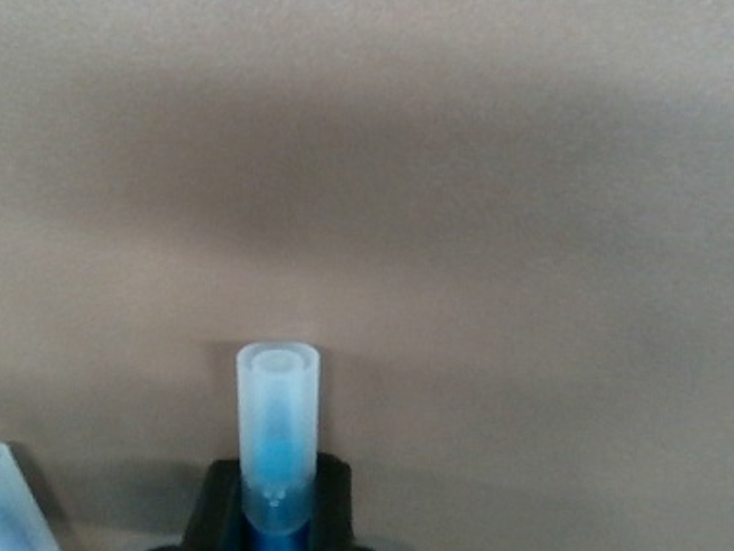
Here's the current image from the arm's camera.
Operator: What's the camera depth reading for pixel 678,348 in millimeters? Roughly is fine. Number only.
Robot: 158
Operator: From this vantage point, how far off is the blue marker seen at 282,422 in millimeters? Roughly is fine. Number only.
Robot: 141
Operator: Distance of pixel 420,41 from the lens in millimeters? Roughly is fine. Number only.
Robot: 129
